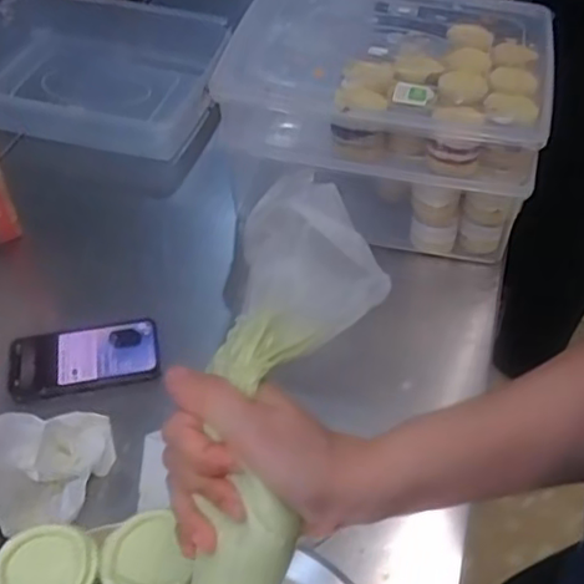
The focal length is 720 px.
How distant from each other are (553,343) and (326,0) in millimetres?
1072

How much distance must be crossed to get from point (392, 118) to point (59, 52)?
0.63m

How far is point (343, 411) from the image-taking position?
0.71m

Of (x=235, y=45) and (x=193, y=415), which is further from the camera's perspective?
(x=235, y=45)

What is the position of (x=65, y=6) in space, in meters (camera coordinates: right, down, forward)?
(-0.340, -0.433, 1.120)

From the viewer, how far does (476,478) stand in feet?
1.18

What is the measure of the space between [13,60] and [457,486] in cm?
99.0

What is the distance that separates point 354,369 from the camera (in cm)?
73.9

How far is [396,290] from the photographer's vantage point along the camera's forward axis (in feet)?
2.66

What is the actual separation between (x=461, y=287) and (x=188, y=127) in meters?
0.41

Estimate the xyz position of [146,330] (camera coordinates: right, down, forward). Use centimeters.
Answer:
(-15.3, 4.1, 78.3)

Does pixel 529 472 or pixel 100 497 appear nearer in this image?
pixel 529 472

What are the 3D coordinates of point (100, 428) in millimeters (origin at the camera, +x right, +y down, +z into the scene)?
(-179, 129, 699)

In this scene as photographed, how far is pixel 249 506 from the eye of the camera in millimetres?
328

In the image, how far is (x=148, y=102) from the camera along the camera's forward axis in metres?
1.08

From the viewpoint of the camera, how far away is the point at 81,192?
0.89 m

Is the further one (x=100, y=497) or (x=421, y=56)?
(x=421, y=56)

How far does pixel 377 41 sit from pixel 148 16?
1.496 feet

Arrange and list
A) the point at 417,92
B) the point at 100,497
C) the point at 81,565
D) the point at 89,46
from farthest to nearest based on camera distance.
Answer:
the point at 89,46
the point at 417,92
the point at 100,497
the point at 81,565

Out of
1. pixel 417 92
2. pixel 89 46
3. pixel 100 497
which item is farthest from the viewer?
pixel 89 46

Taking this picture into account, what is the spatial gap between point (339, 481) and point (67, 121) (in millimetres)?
774

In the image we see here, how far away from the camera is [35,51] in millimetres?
1110

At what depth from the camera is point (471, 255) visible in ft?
2.79
